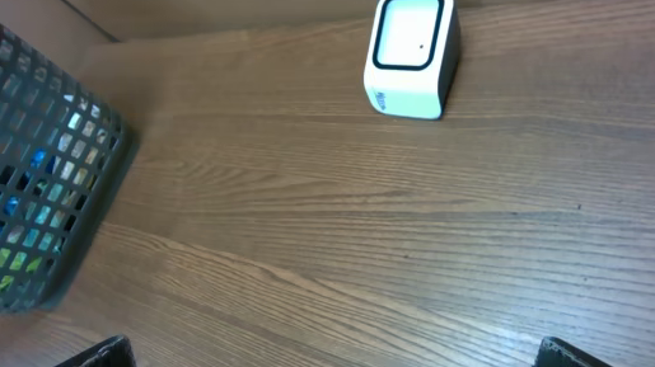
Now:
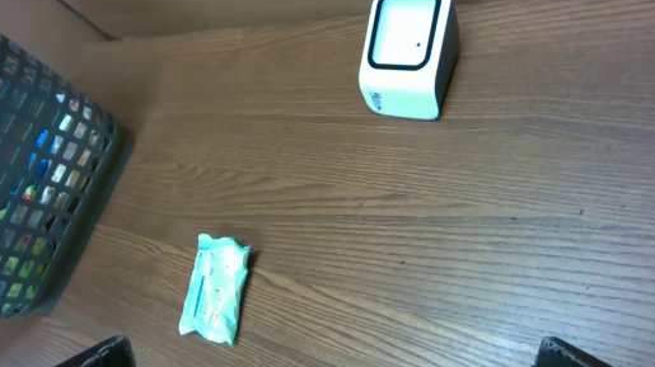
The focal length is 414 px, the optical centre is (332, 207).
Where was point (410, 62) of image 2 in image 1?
[413, 63]
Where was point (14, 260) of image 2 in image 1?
[22, 256]
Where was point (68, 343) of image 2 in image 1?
[73, 339]
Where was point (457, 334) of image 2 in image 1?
[459, 325]
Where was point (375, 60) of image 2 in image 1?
[380, 60]
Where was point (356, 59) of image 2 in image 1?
[360, 60]
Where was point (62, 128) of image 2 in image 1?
[71, 127]
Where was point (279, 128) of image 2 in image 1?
[284, 128]
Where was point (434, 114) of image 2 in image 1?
[436, 114]
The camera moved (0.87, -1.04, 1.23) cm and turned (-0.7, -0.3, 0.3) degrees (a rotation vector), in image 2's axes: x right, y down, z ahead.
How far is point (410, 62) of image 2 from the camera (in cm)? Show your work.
In image 1: (413, 63)
Lens distortion: small
Without the rotation = (413, 63) rotated by (0.7, 0.3, -0.3) degrees = (415, 57)
Disparity in x = 415 - 410 = 5 px, too small to triangulate
Depth by eye ≈ 42.7 cm
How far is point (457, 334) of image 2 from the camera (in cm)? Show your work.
In image 1: (459, 325)
Lens distortion: small
Without the rotation = (459, 325) rotated by (0.7, 0.3, -0.3) degrees = (462, 319)
Disparity in y = 319 - 334 = -15 px
Pixels from centre = 319 - 207 = 112 px
Depth = (focal length · move down - pixels from centre · move ahead) / disparity = (414 · (-1.04) - 112 · 1.23) / (-15) = (-430.56 - 137.76) / (-15) = -568.32 / (-15) = 37.9 cm
